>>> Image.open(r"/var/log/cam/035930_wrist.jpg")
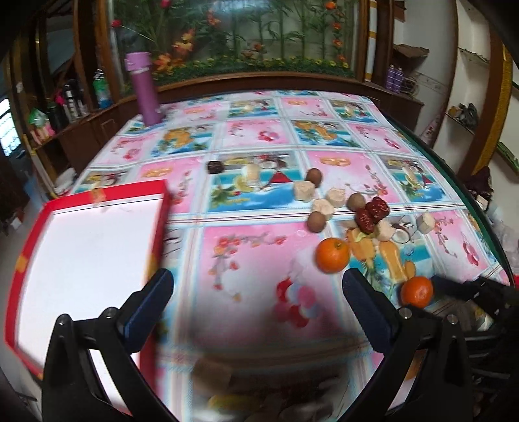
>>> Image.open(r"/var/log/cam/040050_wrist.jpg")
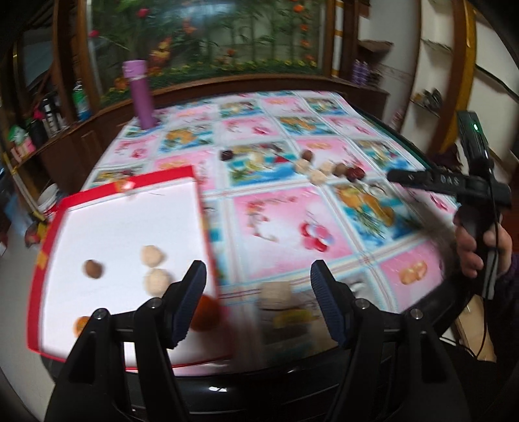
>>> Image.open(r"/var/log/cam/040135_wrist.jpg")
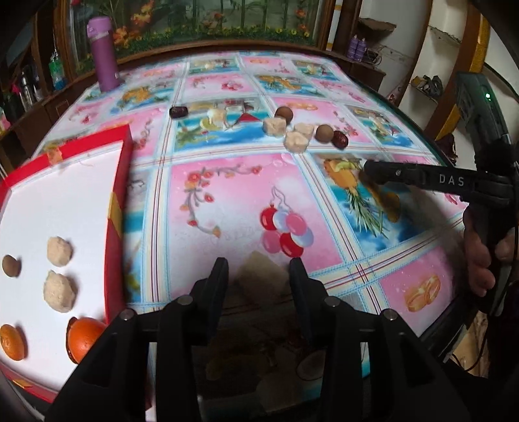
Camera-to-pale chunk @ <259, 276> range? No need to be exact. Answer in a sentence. Measured from the camera, the pale chunk @ <259, 276> is 125 mm away.
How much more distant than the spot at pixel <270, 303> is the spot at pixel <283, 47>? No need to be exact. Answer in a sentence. Relative to the camera, the spot at pixel <283, 47> is deeper than the spot at pixel <270, 303> by 853 mm.
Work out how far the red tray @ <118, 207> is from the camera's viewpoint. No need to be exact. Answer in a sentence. The camera is separated from the red tray @ <118, 207> by 126 mm.
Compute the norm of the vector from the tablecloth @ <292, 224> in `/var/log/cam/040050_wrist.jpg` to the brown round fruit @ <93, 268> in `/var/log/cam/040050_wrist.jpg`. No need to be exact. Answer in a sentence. The 3D distance between the tablecloth @ <292, 224> in `/var/log/cam/040050_wrist.jpg` and the brown round fruit @ <93, 268> in `/var/log/cam/040050_wrist.jpg` comes to 243 mm.
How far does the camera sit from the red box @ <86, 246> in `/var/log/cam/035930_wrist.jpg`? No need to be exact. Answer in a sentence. The camera depth at the red box @ <86, 246> in `/var/log/cam/035930_wrist.jpg` is 183 mm.
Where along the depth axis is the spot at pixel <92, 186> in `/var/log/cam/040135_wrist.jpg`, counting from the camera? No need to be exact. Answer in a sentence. The depth of the spot at pixel <92, 186> in `/var/log/cam/040135_wrist.jpg` is 149 mm.
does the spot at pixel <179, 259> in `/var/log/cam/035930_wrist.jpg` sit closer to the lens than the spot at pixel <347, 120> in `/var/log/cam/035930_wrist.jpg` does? Yes
